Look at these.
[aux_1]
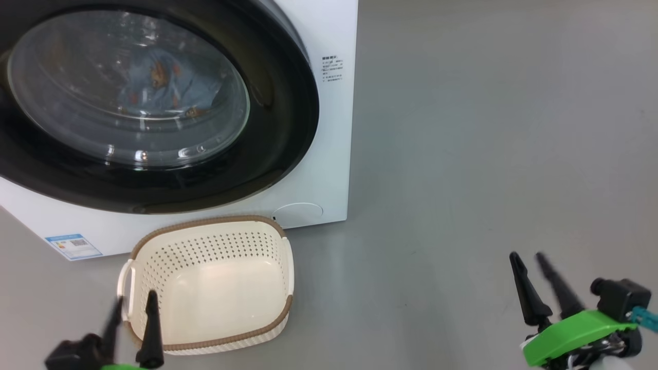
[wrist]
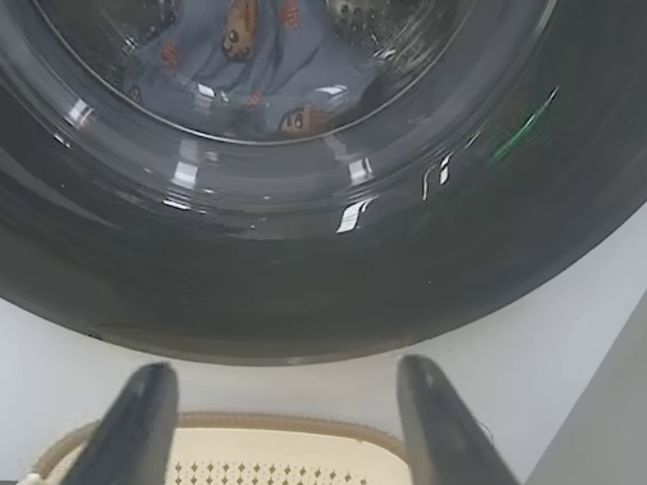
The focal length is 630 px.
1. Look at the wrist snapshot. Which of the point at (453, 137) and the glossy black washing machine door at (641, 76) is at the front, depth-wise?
The glossy black washing machine door at (641, 76)
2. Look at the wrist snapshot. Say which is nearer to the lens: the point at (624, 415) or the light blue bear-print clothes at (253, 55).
The light blue bear-print clothes at (253, 55)
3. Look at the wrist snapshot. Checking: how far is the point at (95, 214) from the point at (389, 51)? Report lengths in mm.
212 mm
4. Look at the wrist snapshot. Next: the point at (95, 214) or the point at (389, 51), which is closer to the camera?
The point at (95, 214)
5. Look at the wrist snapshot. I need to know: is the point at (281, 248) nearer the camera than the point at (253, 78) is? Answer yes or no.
Yes
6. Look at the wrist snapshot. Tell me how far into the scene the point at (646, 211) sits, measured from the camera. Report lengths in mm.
391 mm
